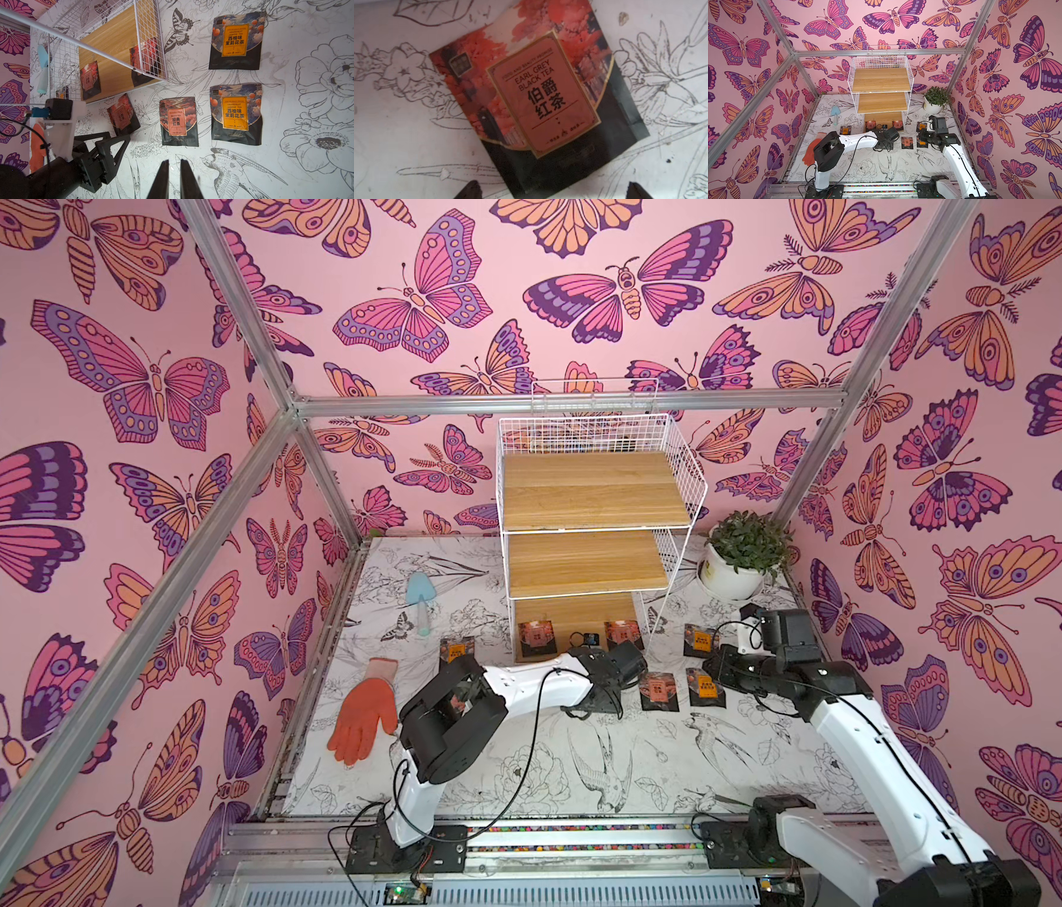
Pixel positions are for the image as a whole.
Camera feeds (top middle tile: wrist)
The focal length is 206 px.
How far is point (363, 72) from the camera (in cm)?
9.9
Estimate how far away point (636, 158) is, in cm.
11.1
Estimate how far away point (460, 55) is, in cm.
9.9
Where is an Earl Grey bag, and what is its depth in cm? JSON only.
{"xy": [538, 91], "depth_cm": 10.2}
